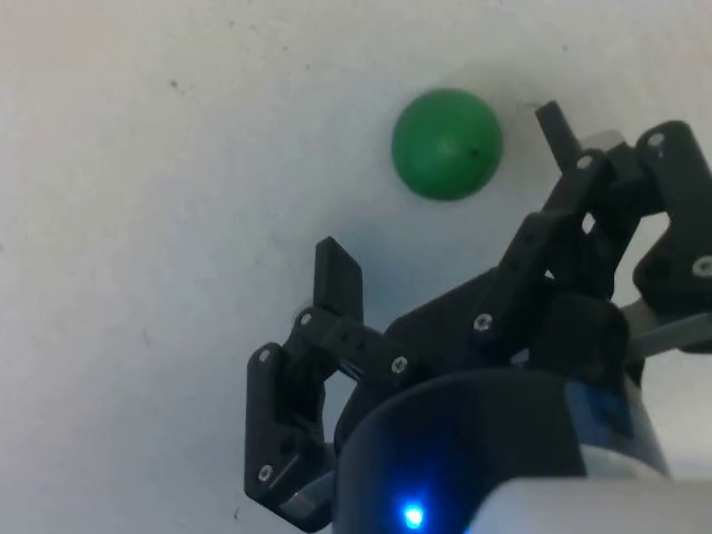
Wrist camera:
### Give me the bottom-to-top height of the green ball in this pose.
About 1.6 inches

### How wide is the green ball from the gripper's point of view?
About 1.7 inches

